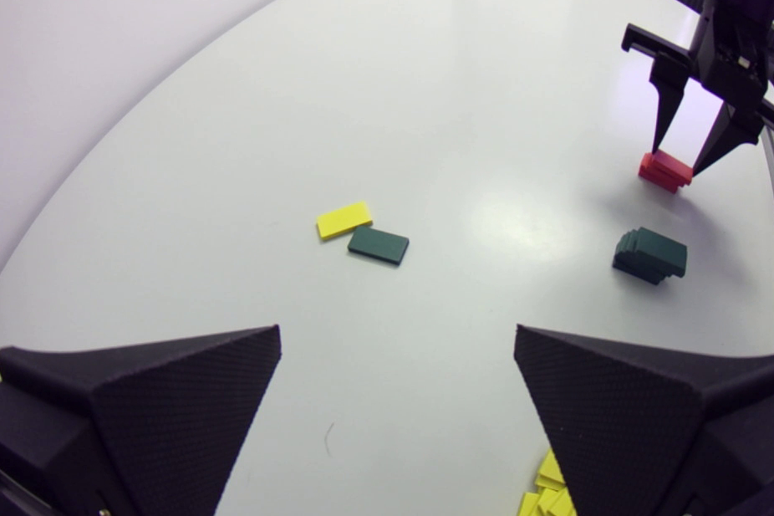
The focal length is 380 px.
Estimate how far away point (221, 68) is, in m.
0.498
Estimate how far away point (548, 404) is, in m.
0.087
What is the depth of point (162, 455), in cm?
5.1
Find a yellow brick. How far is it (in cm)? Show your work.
Location: (342, 220)
Edge pixels: (317, 229), (368, 211)
Span in the image = √((368 − 317)² + (229 − 211)²) = 54 px
Physical span ≈ 4.2 cm
Distance from the camera = focal length × physical span / span in the image = 380 × 4.2 / 54 = 29.6 cm
